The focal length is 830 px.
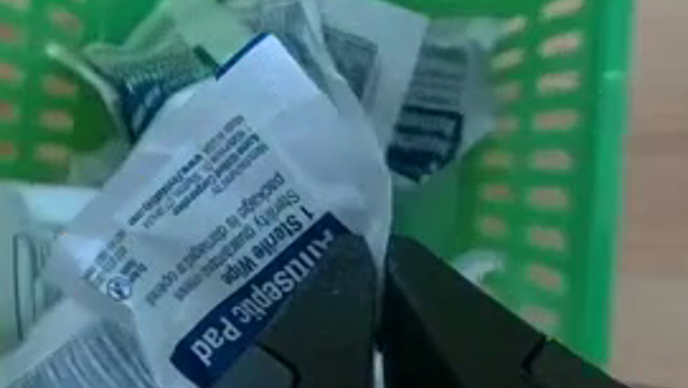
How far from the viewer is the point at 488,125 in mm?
180

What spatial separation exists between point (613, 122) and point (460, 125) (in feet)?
0.159

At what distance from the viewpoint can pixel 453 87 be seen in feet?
0.580

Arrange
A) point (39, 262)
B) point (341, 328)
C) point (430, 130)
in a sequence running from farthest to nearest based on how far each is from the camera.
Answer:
point (430, 130), point (39, 262), point (341, 328)

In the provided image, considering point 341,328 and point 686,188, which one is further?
point 686,188

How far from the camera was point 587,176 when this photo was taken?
0.138 m

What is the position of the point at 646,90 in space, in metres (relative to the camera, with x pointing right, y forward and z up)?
(0.071, 0.194, 0.025)

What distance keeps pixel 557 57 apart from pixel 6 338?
0.366 feet

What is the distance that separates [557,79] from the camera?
0.152 metres

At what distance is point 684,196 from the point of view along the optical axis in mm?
196

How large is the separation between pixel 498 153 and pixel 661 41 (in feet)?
0.174

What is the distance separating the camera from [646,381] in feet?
0.644

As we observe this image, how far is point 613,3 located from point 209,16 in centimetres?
8.1

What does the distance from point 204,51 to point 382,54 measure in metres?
0.035

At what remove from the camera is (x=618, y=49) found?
0.135 m

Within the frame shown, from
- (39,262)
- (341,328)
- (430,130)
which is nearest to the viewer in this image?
(341,328)

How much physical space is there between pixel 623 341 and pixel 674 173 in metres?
0.041

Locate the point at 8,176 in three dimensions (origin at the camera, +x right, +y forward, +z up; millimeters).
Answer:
(-63, 153, 3)

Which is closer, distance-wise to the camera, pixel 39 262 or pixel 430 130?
pixel 39 262

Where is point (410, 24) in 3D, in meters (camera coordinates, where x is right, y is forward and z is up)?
(0.013, 0.159, 0.033)

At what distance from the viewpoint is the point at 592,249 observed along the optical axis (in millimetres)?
135

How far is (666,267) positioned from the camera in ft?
0.642
